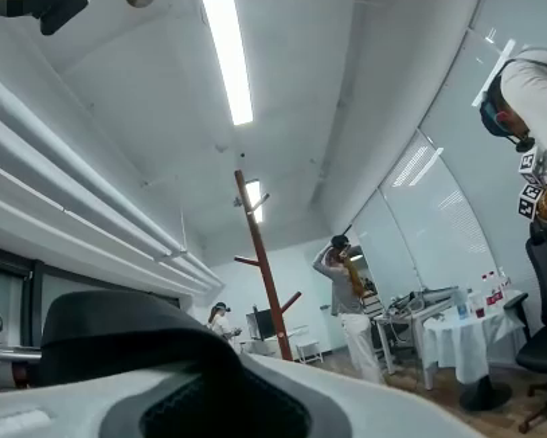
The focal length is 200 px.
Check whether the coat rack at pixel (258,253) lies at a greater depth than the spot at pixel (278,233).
no
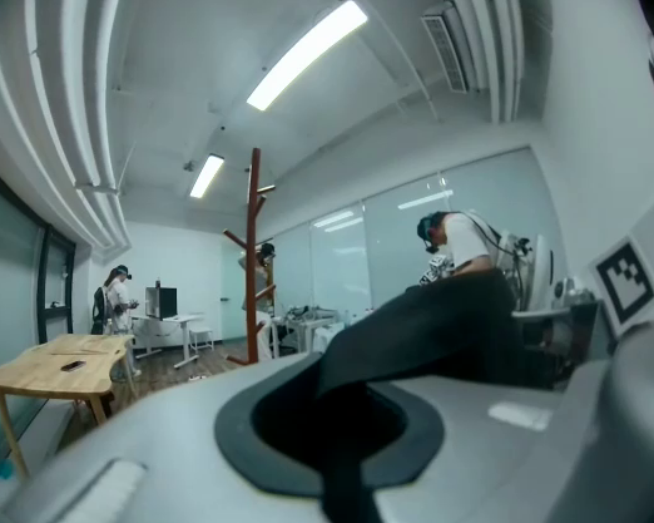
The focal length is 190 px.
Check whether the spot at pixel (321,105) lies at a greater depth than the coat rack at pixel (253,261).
yes
